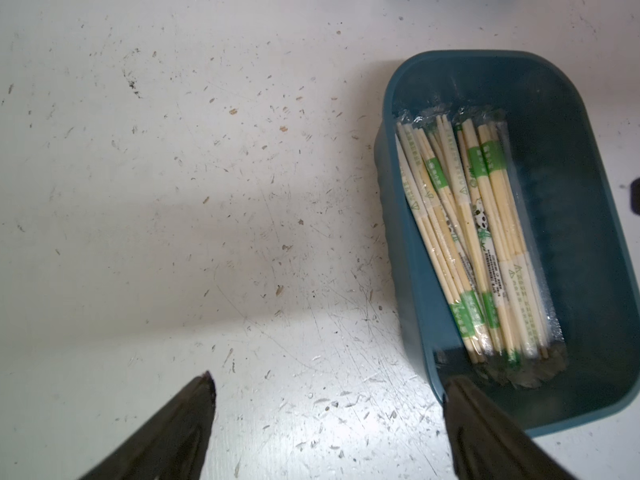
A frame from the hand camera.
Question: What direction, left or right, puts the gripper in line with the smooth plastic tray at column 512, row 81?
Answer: Right.

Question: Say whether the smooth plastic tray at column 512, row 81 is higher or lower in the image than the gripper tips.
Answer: Higher.

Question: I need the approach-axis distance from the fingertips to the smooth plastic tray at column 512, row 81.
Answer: 19.5 cm.

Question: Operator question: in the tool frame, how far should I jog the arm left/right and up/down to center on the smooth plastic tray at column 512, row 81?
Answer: Right 15.3 cm / up 9.7 cm.

